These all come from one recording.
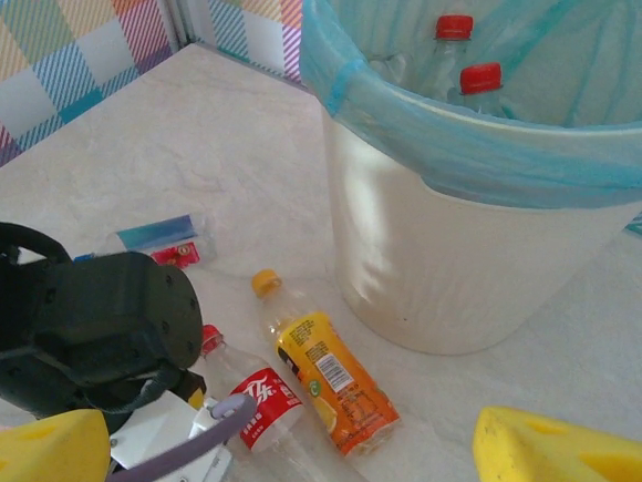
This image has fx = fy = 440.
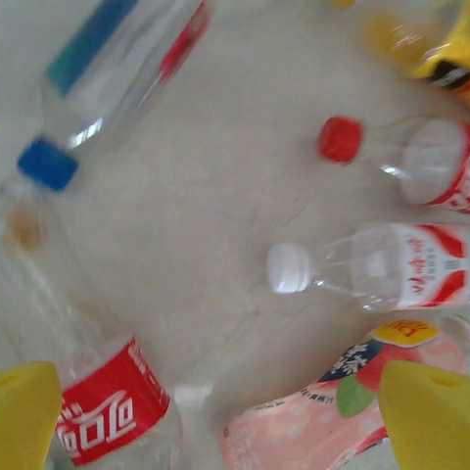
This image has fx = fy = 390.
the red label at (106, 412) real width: 6.1 centimeters
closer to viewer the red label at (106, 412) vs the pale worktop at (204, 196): the red label
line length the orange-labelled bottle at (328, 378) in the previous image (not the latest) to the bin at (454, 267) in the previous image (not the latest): 15.0 centimeters
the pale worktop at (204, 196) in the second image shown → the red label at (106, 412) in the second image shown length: 15.0 centimeters
